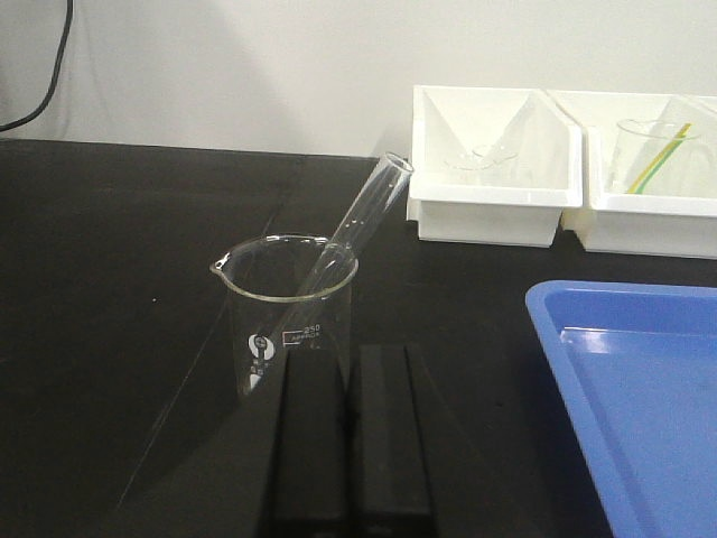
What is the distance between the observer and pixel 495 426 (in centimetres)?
33.7

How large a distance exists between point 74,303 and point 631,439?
412mm

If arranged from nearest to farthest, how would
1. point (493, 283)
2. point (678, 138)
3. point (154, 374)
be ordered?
point (154, 374), point (493, 283), point (678, 138)

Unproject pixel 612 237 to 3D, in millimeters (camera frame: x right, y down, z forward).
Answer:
(256, -9, 530)

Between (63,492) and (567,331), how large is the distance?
13.68 inches

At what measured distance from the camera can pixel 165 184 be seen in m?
0.679

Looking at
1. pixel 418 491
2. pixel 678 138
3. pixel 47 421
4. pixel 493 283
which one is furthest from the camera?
pixel 678 138

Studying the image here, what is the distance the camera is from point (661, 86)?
717 millimetres

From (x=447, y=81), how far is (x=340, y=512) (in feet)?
2.346

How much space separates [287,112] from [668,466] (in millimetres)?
604

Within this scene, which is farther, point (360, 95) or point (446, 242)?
point (360, 95)

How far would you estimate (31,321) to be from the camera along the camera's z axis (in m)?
0.430

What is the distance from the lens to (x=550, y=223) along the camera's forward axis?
0.530 metres

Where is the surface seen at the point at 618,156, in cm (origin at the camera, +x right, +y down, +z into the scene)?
(28.4, -9.3, 57.3)

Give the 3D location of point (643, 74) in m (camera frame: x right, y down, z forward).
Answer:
(0.383, -0.219, 0.710)

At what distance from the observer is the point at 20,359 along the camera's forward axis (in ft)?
1.277

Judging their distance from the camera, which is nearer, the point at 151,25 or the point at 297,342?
the point at 297,342

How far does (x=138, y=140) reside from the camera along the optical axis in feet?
2.632

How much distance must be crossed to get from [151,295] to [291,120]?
383 mm

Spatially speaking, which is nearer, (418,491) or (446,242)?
(418,491)

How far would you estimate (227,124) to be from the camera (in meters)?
0.777

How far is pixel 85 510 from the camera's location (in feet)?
0.935

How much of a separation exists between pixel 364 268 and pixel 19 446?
290 mm
